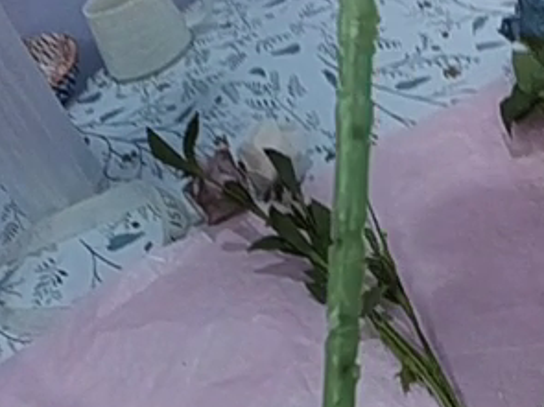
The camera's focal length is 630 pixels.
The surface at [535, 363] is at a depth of 30 cm.
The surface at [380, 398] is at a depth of 31 cm.
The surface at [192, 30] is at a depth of 70 cm.
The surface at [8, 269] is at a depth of 50 cm.
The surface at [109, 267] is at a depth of 46 cm.
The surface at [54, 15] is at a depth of 71 cm.
